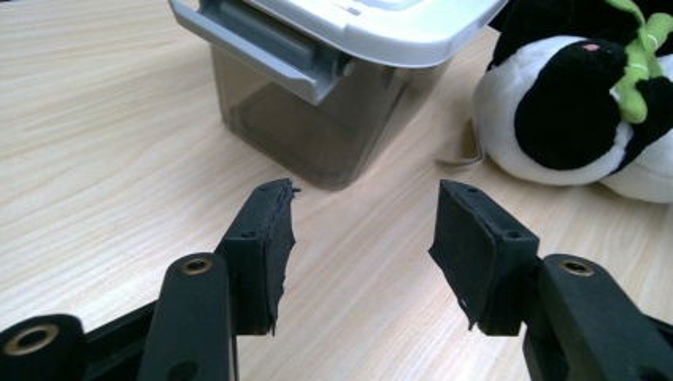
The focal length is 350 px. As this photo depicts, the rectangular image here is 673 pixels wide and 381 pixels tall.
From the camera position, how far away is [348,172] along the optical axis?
0.798 ft

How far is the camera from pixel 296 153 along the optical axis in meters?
0.245

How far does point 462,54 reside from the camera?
1.529 feet

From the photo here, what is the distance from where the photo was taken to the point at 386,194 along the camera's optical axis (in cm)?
27.2

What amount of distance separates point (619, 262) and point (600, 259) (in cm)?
1.8

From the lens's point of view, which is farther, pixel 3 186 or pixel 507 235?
pixel 3 186

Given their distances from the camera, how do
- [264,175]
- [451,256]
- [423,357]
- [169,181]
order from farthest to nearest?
[264,175] > [169,181] > [423,357] > [451,256]

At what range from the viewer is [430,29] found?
0.159 meters

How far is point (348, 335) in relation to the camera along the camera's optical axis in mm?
197

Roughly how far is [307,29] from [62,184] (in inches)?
7.26

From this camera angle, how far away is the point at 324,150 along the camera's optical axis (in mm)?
228

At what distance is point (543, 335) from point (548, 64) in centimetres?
25.1

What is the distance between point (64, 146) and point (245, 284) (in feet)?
0.770

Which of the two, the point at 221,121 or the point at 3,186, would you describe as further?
the point at 221,121

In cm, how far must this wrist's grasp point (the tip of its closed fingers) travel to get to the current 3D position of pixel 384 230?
13.9

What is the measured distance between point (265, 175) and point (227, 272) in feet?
0.632

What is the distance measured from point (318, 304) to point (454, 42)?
0.160 m

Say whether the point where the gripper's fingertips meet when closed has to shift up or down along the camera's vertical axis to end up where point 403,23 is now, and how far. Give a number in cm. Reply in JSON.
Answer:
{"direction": "up", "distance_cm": 8.4}

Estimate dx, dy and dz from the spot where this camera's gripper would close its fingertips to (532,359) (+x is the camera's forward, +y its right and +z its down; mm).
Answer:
(-44, 30, 27)

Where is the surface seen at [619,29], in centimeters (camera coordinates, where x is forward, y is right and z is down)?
(27.6, 22.9, -13.0)

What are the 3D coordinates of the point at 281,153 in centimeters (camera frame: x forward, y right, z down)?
(25.4, -4.0, -2.8)

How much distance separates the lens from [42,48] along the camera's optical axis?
0.956 ft

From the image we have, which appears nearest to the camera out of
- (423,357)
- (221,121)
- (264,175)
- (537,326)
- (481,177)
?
(537,326)

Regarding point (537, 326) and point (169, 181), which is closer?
point (537, 326)

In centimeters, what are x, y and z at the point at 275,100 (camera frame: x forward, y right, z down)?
(22.1, -3.9, -5.8)

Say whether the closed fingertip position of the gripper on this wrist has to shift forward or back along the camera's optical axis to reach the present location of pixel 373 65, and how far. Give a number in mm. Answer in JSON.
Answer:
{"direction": "forward", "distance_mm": 57}

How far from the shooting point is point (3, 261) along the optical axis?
0.595 feet
